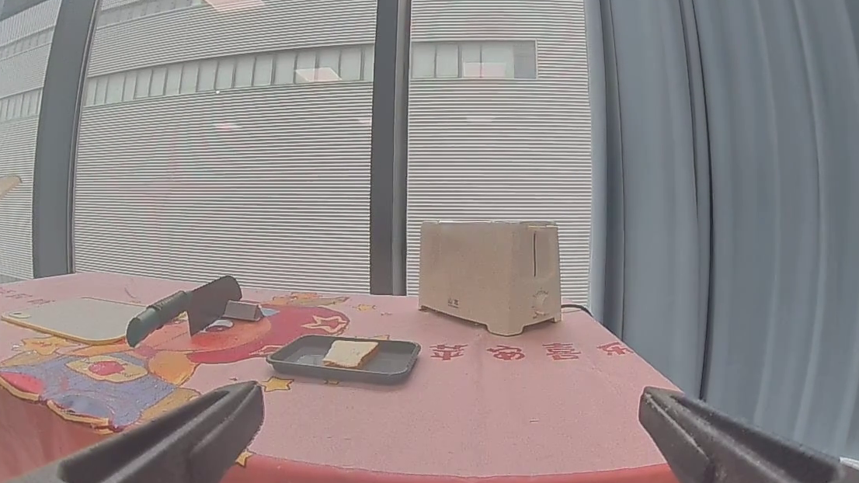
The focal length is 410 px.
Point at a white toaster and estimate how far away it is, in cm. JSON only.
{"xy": [489, 274], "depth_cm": 58.0}
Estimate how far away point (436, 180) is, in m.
1.18
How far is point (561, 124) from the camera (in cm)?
115.1
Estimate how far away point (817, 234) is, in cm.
92.8
